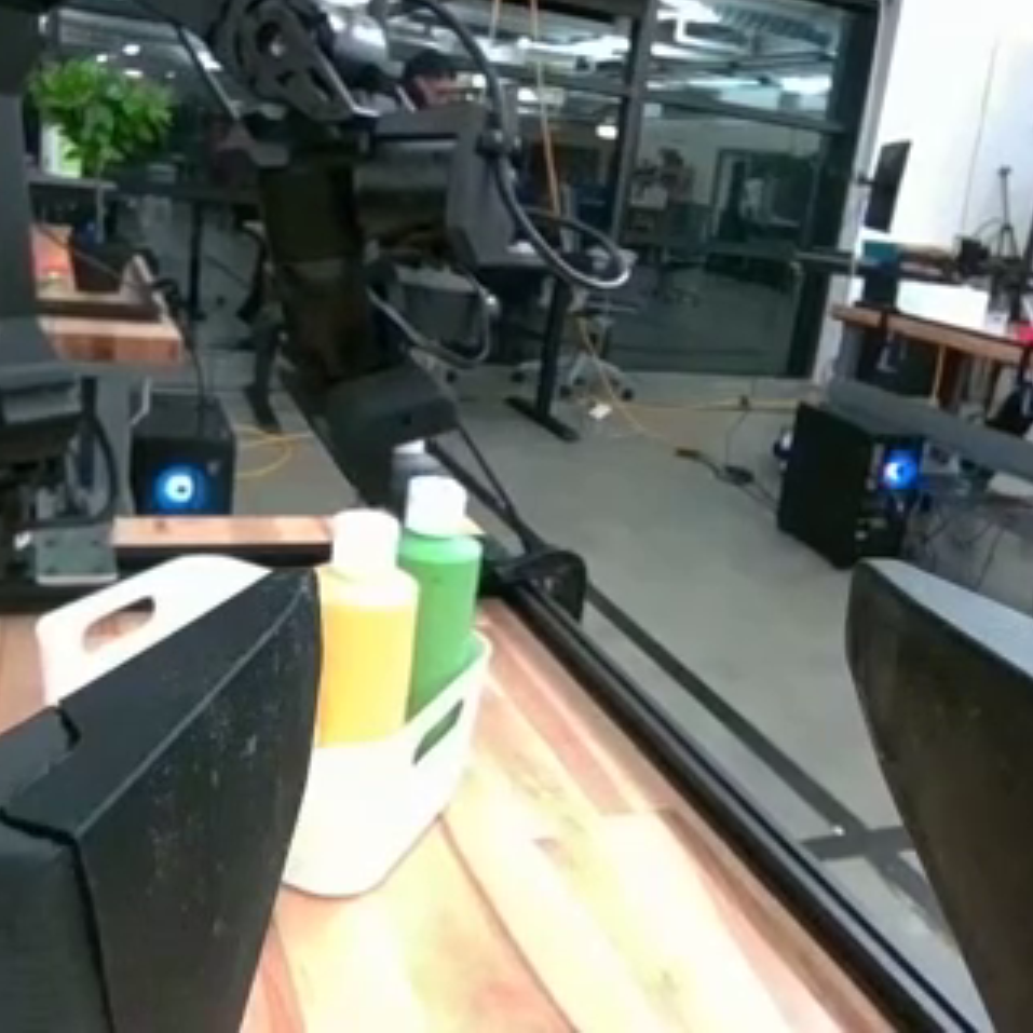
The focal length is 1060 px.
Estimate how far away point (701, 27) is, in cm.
539.5
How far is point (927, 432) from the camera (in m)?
3.404
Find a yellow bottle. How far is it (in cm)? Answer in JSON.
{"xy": [367, 590], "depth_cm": 43.5}
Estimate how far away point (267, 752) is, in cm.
8.7
